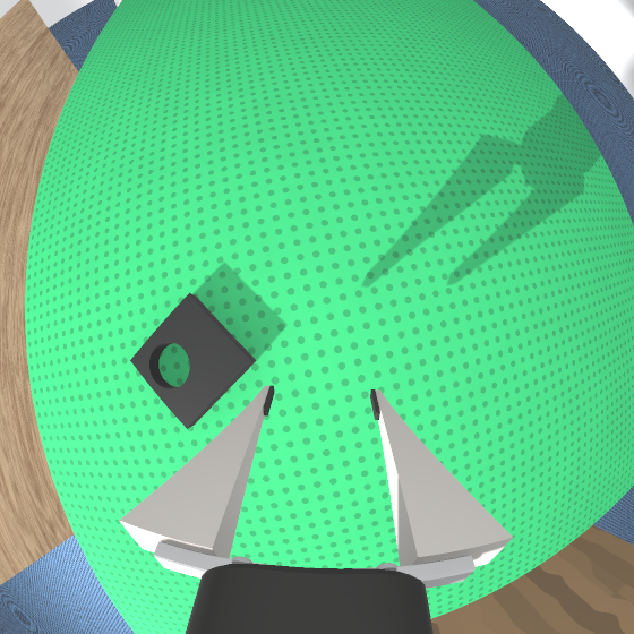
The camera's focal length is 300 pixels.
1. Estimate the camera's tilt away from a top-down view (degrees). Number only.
8
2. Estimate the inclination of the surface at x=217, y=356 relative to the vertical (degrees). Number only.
90
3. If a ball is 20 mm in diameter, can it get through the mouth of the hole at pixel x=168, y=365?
yes
